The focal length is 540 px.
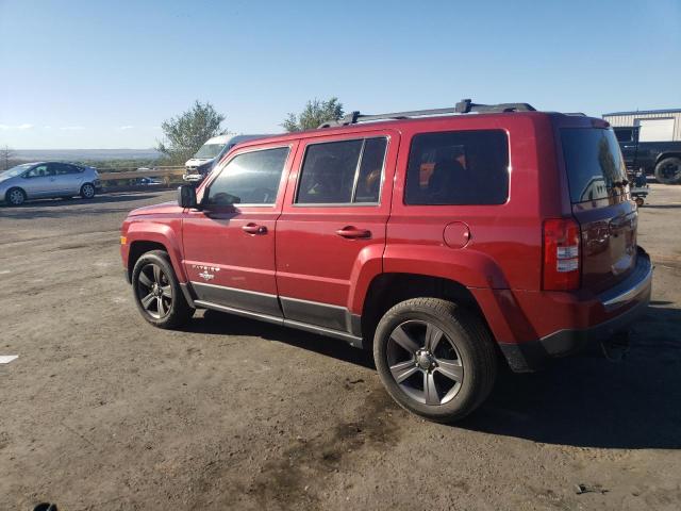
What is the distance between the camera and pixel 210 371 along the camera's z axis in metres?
4.38

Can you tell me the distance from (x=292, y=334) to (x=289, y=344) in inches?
10.0

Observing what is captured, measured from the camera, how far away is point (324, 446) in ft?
10.5

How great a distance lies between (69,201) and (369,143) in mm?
20089

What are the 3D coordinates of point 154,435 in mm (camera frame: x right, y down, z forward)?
(-1149, 1116, 3365)

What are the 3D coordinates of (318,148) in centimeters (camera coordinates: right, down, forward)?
(-17, -81, 414)

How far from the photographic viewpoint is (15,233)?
41.2 feet

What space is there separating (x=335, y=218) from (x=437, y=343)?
44.0 inches

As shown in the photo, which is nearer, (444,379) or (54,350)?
(444,379)

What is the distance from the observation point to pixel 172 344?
16.5 feet

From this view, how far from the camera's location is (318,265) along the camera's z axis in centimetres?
392

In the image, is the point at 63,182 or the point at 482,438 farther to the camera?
the point at 63,182

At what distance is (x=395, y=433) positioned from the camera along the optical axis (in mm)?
3340

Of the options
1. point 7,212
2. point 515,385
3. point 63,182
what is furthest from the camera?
point 63,182

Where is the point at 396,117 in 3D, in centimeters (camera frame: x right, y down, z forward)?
(42, -104, 412)

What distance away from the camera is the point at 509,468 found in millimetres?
2928

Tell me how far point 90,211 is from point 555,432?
54.7 feet

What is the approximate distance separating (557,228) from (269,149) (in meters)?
2.47

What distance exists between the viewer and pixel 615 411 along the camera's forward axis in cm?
351

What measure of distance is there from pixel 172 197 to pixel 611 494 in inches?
800

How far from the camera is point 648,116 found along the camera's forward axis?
88.3 ft

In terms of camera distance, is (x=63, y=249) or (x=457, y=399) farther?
(x=63, y=249)

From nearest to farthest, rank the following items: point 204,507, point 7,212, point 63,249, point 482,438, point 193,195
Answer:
point 204,507 < point 482,438 < point 193,195 < point 63,249 < point 7,212
